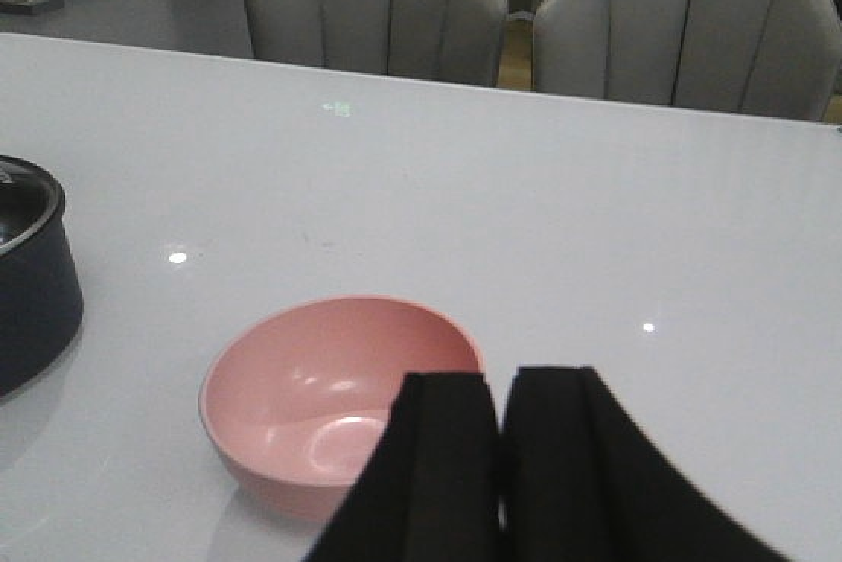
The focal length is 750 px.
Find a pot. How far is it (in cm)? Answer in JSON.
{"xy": [41, 303], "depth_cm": 42.3}
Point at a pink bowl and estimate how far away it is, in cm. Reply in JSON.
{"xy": [296, 399], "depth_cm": 40.7}
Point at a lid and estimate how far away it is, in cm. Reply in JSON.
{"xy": [32, 197], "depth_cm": 48.4}
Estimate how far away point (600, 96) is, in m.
1.287
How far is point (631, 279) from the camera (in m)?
0.551
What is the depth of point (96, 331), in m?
0.476
